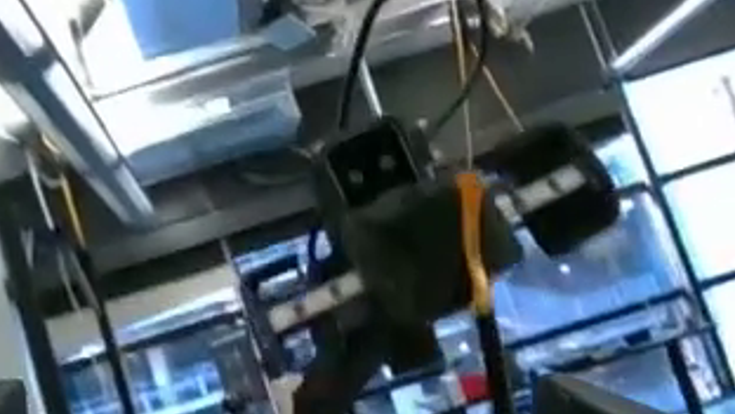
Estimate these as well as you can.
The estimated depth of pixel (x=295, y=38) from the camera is 12.4 feet.
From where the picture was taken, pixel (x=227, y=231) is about 17.8 feet away.
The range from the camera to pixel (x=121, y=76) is 12.1 feet.
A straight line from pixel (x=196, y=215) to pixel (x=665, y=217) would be 10.7 feet long.
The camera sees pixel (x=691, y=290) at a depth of 18.2 feet.
